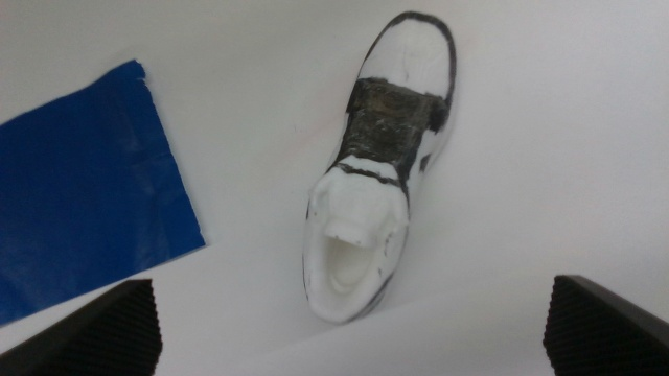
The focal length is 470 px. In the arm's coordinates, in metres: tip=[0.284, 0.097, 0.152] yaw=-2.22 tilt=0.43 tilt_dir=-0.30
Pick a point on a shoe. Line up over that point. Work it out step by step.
Shoe: pixel (378, 171)
Going straight down, the gripper lands at: (379, 273)
Error right in the picture ≈ 0.000 m
Error up in the picture ≈ 0.045 m
Picture right, in the arm's axes = (cos(yaw), sin(yaw)) = (cos(-2.22), sin(-2.22)) = (-0.605, -0.797)
Picture up, in the arm's axes = (-sin(yaw), cos(yaw)) = (0.797, -0.605)
Move = error right * picture right + error up * picture up = 0.000 * (-0.605, -0.797) + 0.045 * (0.797, -0.605) = (0.036, -0.027) m
Goal = tip + move = (0.284, 0.097) + (0.036, -0.027) = (0.320, 0.070) m
Length of the move = sqrt(0.036^2 + (-0.027)^2) = 0.045 m
Already lined up (within 0.02 m)? 0.045 >= 0.02, so no
